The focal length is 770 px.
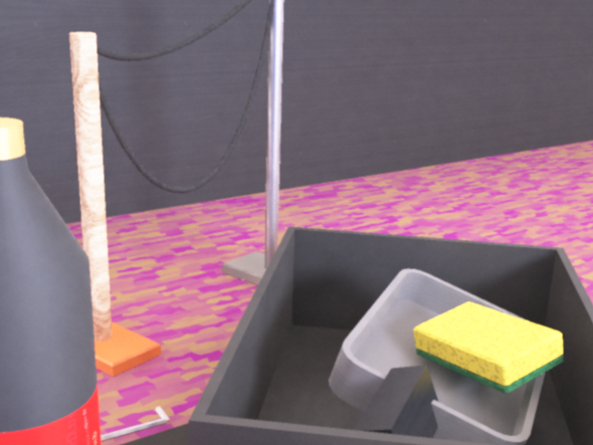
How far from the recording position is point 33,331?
399 millimetres

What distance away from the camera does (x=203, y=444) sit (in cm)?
49.2

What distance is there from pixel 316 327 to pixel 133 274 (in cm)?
28.9

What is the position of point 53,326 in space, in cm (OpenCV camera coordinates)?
(-12.7, 5.5, 40.6)

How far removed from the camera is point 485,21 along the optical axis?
1657mm

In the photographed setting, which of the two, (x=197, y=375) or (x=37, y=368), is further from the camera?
(x=197, y=375)

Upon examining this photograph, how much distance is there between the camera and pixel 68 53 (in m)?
1.16

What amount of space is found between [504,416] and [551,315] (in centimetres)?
21.3

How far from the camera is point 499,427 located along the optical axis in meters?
0.62

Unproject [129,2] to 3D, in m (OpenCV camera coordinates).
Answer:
(-0.254, -0.334, 1.192)

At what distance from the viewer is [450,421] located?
56.6 cm

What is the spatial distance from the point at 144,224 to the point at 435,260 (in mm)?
561

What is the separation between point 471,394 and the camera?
0.65 m

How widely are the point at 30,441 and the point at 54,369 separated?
42 mm

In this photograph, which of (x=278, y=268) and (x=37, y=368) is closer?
(x=37, y=368)

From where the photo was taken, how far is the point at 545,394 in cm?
75.7
